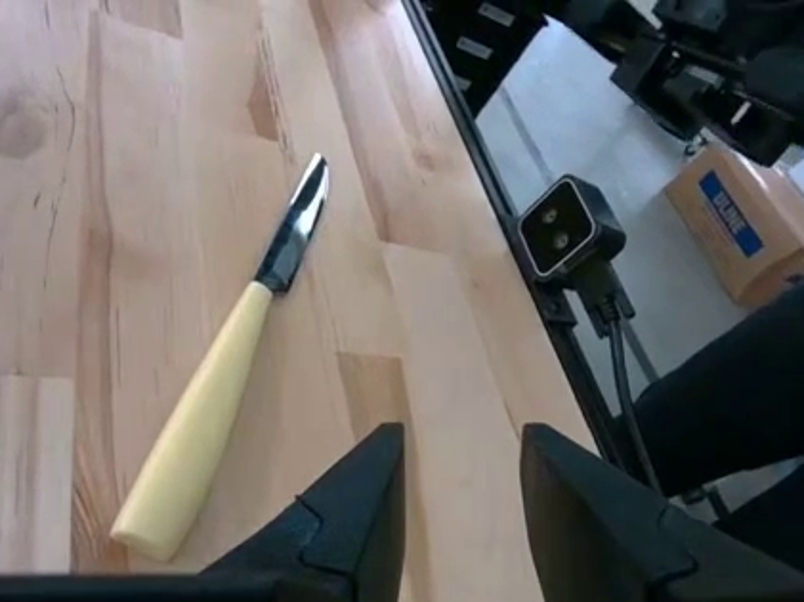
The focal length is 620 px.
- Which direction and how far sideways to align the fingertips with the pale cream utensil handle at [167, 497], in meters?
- left 0.080 m
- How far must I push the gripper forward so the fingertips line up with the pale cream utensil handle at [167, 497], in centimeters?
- approx. 5.2 cm
